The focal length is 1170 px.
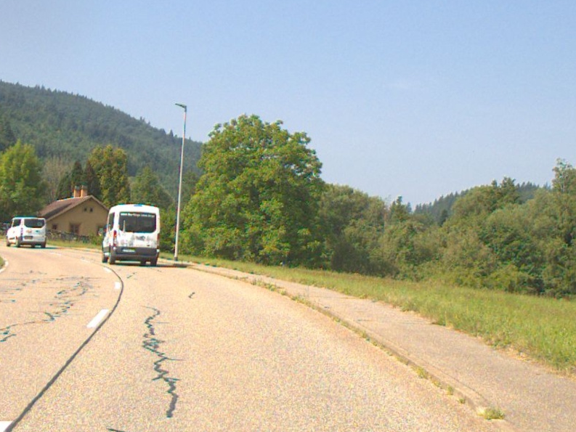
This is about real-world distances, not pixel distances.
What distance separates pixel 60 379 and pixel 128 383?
699 mm

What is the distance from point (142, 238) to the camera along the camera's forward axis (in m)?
48.1

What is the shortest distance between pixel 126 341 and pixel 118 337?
525 millimetres

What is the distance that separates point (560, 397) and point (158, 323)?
8.49 m

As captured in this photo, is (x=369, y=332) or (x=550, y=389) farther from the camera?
(x=369, y=332)

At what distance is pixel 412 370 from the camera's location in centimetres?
1240

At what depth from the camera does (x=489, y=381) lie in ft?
36.4

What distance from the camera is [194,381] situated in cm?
1127

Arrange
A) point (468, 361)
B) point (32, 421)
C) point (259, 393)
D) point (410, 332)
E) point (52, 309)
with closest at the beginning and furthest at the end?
point (32, 421)
point (259, 393)
point (468, 361)
point (410, 332)
point (52, 309)

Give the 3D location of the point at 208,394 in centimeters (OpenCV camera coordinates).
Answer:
(-71, 151, 1035)

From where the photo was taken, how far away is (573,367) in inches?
482

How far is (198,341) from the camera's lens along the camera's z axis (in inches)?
597

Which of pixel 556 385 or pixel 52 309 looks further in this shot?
pixel 52 309

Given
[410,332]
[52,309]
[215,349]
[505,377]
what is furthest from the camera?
[52,309]

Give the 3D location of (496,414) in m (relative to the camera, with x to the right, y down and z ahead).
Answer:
(1.66, 1.52, 9.50)

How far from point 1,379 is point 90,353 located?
2.45 m

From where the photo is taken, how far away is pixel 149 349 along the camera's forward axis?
14041mm

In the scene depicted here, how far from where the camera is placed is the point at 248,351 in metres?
14.0

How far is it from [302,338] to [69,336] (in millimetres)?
3105

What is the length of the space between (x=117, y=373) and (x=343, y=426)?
11.3ft

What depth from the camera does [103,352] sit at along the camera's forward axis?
1351 centimetres

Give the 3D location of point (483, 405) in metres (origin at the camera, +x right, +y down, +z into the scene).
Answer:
(1.62, 1.50, 9.86)
